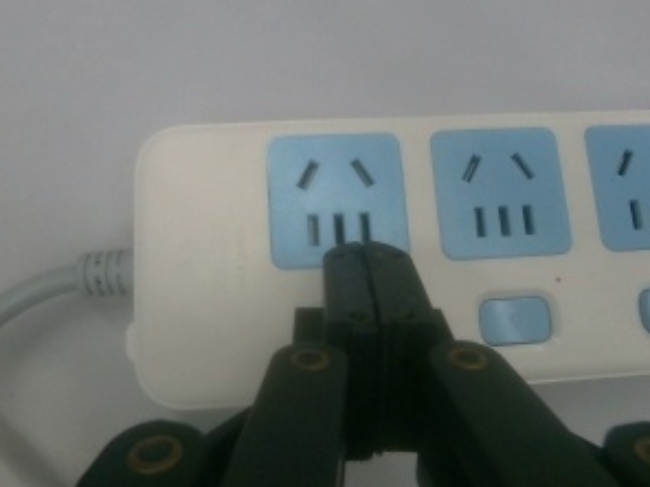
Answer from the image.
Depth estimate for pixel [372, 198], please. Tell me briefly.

Close to 4.7 inches.

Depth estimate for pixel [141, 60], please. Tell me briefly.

Close to 6.1 inches.

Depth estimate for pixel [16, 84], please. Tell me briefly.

Close to 5.9 inches.

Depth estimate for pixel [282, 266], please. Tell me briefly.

Close to 4.5 inches.

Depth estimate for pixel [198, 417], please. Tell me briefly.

Close to 5.1 inches.

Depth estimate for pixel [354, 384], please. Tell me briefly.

Close to 3.1 inches.

